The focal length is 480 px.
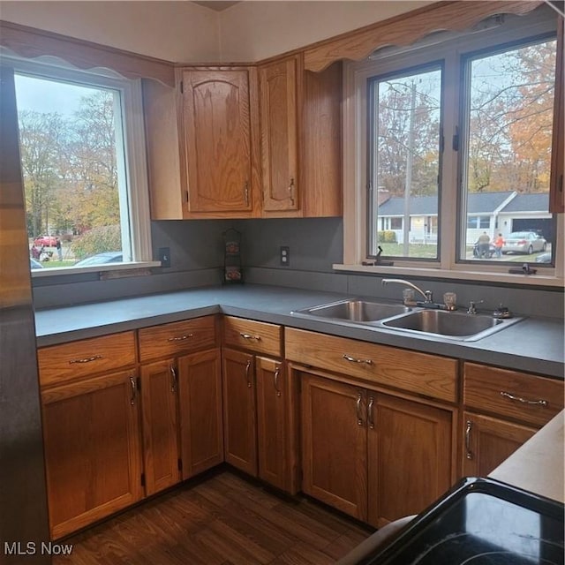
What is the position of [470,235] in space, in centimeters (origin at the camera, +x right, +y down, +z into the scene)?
(89, -22, 226)

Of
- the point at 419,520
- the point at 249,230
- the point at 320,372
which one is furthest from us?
the point at 249,230

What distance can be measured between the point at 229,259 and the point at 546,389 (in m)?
2.17

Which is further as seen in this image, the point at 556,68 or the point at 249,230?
the point at 249,230

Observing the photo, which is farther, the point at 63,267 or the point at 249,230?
the point at 249,230

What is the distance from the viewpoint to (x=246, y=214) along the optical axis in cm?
276

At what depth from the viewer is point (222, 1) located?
2811mm

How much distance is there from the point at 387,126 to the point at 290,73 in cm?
58

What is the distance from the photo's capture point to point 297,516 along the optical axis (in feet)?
7.17

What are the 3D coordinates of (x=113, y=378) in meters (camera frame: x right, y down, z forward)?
(-0.73, 0.41, 2.07)

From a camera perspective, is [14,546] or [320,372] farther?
[320,372]

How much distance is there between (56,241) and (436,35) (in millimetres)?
2106

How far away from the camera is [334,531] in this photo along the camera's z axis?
6.82ft

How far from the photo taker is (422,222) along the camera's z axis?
243 cm

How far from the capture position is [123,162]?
2770 millimetres

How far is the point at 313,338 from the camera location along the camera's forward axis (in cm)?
206

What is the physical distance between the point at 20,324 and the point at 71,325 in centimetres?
59

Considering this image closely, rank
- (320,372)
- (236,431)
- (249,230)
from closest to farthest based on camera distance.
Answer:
(320,372)
(236,431)
(249,230)

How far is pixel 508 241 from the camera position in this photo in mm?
2135

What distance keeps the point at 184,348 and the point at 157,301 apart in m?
0.38

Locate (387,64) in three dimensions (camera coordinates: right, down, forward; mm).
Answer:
(531, -1109, 2426)

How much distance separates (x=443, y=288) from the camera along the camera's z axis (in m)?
2.28

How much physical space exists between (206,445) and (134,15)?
2.29m
